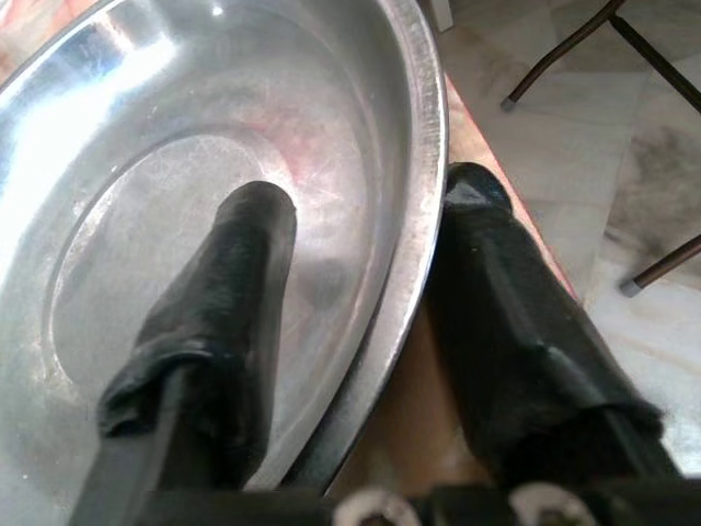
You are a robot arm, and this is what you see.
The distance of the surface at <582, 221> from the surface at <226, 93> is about 81.6cm.
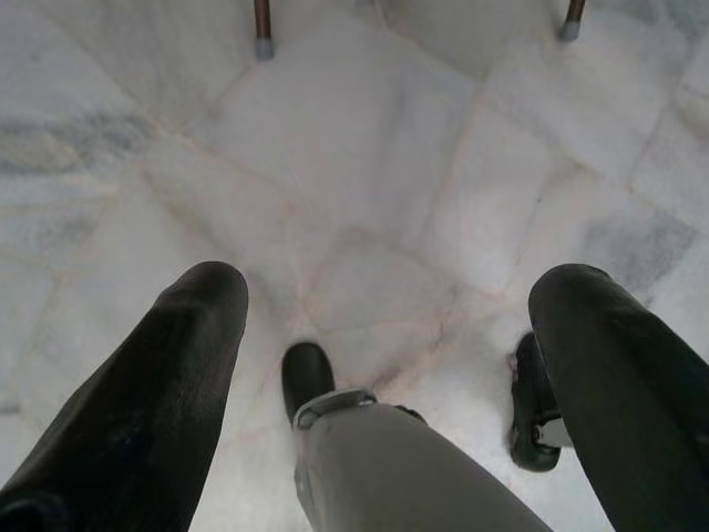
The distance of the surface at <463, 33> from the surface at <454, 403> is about 52.8cm.
